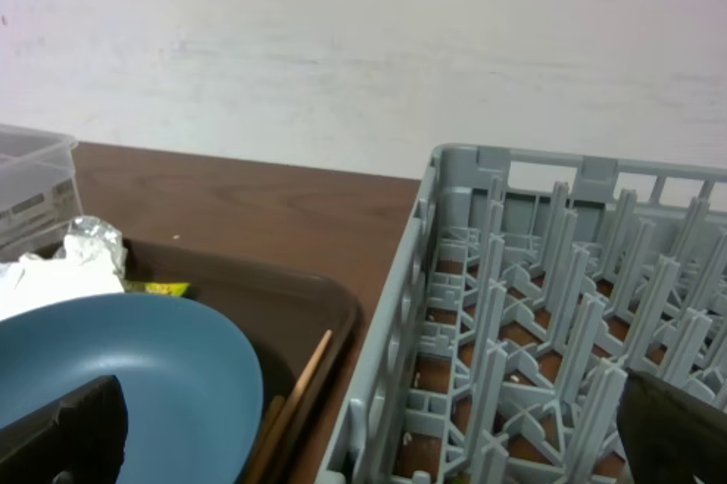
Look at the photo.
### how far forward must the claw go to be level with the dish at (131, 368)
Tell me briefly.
Looks like 6.9 in.

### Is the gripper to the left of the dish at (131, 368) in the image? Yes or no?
No

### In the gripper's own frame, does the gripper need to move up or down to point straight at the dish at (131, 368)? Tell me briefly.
It's down in the gripper's frame.

